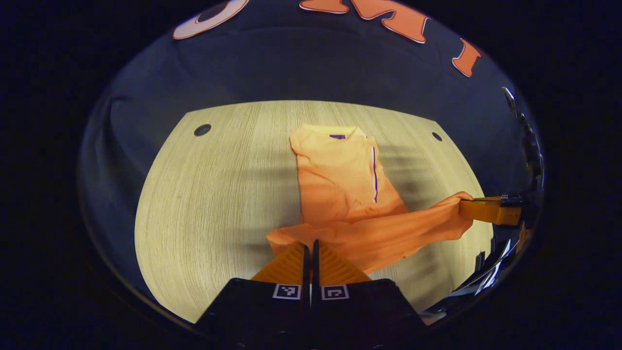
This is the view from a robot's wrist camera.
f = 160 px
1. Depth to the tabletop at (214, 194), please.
270 mm
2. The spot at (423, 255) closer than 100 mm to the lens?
no
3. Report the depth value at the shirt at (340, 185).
282 mm
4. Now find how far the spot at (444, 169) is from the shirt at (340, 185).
328 mm
